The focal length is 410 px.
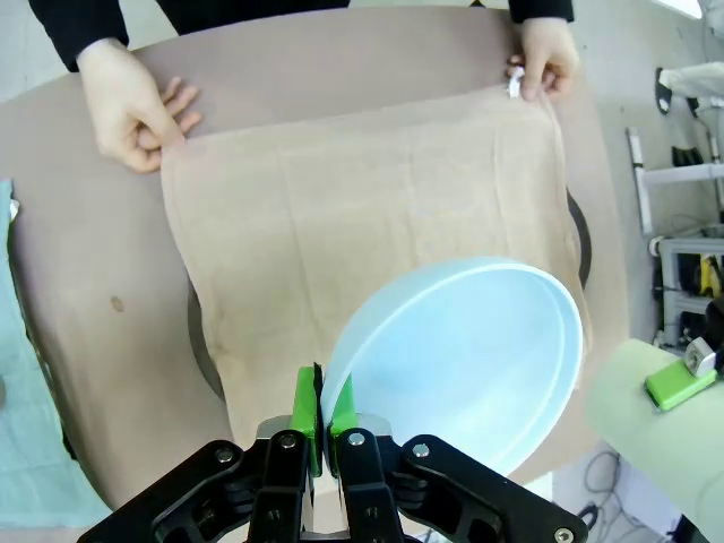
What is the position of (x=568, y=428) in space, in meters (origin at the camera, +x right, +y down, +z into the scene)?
(0.279, 0.201, 0.471)

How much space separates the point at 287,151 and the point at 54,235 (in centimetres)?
24.0

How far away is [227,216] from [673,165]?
2.310 metres

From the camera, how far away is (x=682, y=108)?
1704 millimetres

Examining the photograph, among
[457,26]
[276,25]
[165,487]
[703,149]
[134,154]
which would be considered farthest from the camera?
[703,149]

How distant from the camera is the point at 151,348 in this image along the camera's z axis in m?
0.347

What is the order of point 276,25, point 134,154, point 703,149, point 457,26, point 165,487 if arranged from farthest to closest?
point 703,149, point 457,26, point 276,25, point 134,154, point 165,487

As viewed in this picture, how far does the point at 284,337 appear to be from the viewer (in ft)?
1.204

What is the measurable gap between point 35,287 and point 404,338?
367mm

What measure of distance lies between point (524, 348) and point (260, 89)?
32.2 cm

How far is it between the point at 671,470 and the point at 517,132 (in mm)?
355

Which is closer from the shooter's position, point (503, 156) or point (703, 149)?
point (503, 156)

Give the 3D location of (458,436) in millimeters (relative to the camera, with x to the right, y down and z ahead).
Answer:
(47, 75, 180)

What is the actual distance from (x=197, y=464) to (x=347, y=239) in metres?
0.297

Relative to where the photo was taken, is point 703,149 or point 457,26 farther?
point 703,149

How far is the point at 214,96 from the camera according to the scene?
34.2 cm

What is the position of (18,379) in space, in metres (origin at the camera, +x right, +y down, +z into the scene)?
(-0.345, 0.104, 0.306)

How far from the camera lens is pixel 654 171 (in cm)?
153.2

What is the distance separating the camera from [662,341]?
1662mm

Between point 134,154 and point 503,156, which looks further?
point 503,156

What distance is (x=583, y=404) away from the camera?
0.472 meters

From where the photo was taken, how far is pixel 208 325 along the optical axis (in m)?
0.347

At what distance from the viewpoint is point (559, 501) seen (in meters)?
1.658
